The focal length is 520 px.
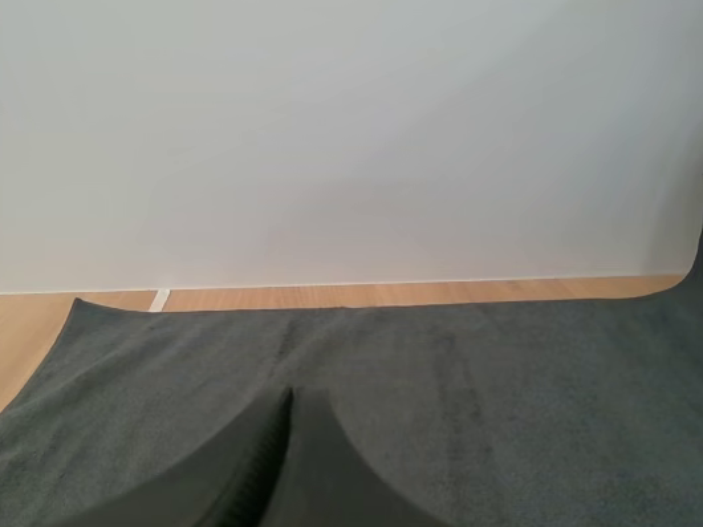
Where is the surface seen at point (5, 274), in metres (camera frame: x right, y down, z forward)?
(-0.323, 0.010, 0.478)

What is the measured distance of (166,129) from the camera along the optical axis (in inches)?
16.80

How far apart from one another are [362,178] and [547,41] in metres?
0.18

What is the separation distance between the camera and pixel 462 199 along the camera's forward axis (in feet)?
1.54

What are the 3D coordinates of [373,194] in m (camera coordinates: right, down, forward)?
(0.019, -0.061, 0.462)

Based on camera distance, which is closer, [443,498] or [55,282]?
[443,498]

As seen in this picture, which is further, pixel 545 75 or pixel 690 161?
pixel 690 161

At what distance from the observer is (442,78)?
1.379 feet

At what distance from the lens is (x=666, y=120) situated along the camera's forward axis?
17.53 inches

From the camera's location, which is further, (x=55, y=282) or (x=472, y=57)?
(x=55, y=282)

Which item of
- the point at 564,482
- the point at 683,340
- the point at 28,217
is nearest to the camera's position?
the point at 564,482

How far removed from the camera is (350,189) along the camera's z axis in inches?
18.08

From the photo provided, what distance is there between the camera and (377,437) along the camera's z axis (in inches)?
12.25

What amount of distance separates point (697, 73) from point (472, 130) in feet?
0.62

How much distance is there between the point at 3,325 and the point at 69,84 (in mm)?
210

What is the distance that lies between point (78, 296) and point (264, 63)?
275 millimetres

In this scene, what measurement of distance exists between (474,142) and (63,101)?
339 millimetres

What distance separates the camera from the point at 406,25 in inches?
15.79

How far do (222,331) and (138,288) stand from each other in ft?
0.41

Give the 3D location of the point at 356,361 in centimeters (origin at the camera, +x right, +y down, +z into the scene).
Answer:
(0.3, 7.3, 38.1)

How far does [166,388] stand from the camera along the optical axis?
0.36 m

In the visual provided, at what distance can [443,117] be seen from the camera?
1.425 ft

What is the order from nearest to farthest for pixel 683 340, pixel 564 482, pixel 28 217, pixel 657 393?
1. pixel 564 482
2. pixel 657 393
3. pixel 683 340
4. pixel 28 217
